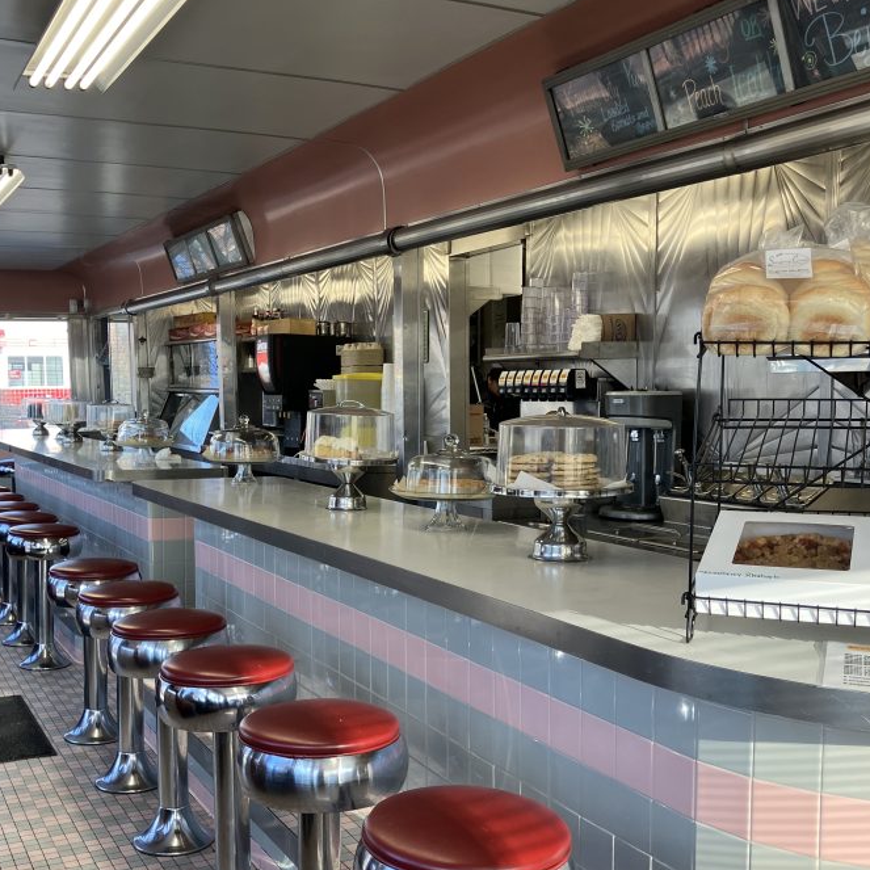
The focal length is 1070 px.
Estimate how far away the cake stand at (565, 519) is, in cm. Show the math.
Edge pixels: (494, 487), (624, 491)
True size ~ 34.7 cm
Size in pixels = sqrt((624 - 494)**2 + (491 - 487)**2) = 130 px
Distance = focal length * true size / size in pixels = 1070 * 34.7 / 130 = 285.6 cm
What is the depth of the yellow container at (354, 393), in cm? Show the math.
Edge pixels: (334, 391), (381, 391)
True size ~ 30.0 cm
Size in pixels = 381 - 334 = 47 px
Distance = focal length * true size / size in pixels = 1070 * 30.0 / 47 = 683.0 cm
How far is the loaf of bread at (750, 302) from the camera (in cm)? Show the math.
Edge pixels: (701, 313), (790, 313)
True size ~ 16.3 cm
Size in pixels = 790 - 701 = 89 px
Distance = focal length * true size / size in pixels = 1070 * 16.3 / 89 = 196.0 cm
